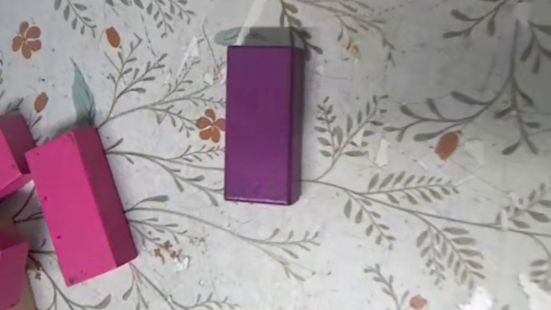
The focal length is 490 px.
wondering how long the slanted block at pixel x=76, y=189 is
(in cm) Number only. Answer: 5.9
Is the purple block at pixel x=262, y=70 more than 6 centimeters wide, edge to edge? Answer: No
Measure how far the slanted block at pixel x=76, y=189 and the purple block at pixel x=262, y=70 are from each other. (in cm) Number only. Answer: 10.0
